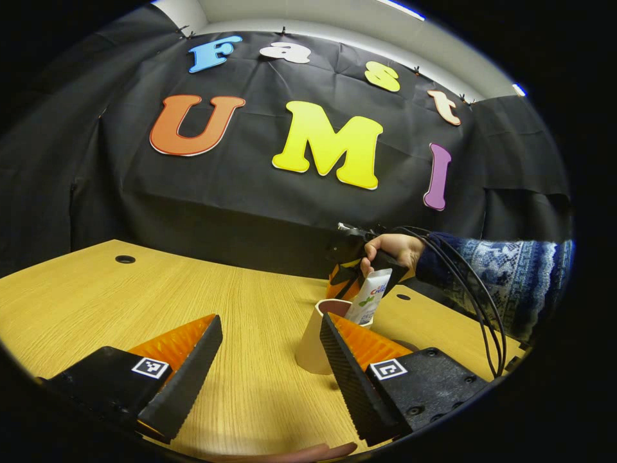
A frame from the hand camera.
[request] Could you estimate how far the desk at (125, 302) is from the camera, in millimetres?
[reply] 201 millimetres.
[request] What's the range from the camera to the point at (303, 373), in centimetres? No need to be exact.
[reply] The depth is 19 centimetres.
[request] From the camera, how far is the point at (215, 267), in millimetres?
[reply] About 511 millimetres from the camera.
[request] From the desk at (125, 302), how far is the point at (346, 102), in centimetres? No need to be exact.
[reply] I get 87 centimetres.
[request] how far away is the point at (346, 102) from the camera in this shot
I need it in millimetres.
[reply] 592 millimetres.
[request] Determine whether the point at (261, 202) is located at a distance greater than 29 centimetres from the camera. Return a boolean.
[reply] True
